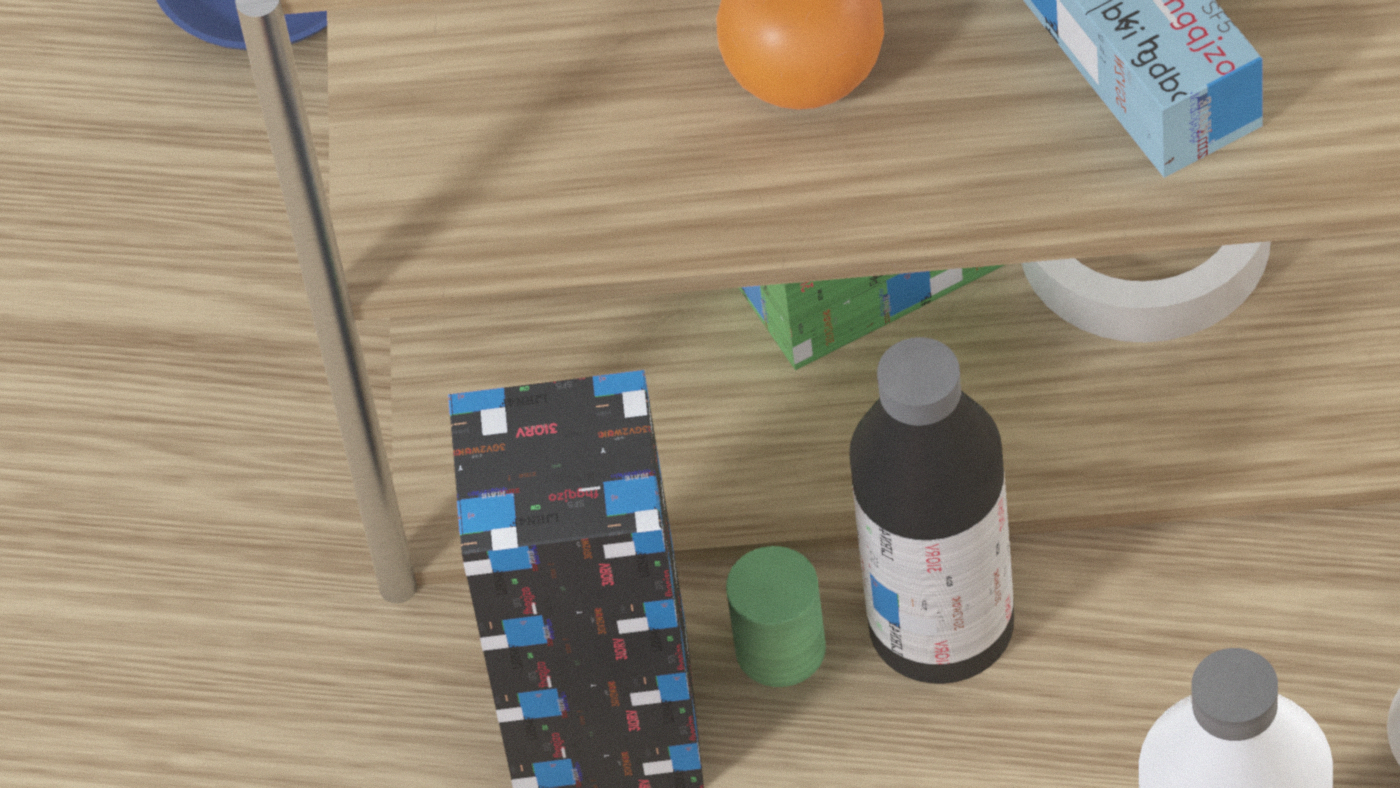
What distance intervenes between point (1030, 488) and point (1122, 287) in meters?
0.090

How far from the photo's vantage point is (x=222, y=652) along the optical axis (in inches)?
88.89

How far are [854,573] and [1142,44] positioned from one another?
276 millimetres

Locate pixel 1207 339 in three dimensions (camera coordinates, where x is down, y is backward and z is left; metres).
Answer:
(-0.022, -2.290, -0.202)

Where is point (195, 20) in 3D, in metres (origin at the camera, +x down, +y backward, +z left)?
(-0.157, -2.421, 0.212)

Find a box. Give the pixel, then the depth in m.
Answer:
(576,583), 2.076 m

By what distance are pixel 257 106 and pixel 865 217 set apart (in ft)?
1.277

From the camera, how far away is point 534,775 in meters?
2.185

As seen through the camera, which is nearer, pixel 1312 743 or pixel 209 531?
pixel 1312 743

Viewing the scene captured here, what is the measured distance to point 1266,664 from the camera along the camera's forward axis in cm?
199.4

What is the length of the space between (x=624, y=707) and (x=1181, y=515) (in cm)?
24.9

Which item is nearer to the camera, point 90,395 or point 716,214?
point 716,214

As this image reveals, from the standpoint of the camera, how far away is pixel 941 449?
83.01 inches

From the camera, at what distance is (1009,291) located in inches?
90.98

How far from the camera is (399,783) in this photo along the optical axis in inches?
87.33

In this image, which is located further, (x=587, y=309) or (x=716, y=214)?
(x=587, y=309)

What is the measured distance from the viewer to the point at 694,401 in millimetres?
2294

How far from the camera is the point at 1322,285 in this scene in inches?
90.55

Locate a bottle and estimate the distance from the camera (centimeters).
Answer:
(932,520), 212.6 centimeters
